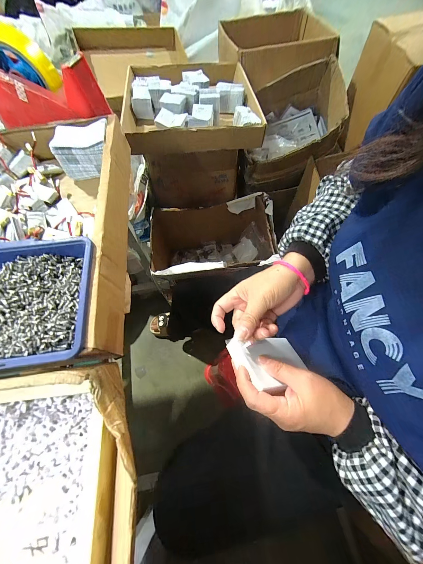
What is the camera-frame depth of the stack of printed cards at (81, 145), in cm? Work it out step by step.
Edge pixels: (77, 125), (78, 181)
Actual span across the line of sight ≈ 8.4 cm
Span in the image = √((78 − 77)² + (181 − 125)²) = 56 px
Focal length ≈ 220 px
Depth = focal length × actual span / span in the image = 220 × 8.4 / 56 = 33.0 cm
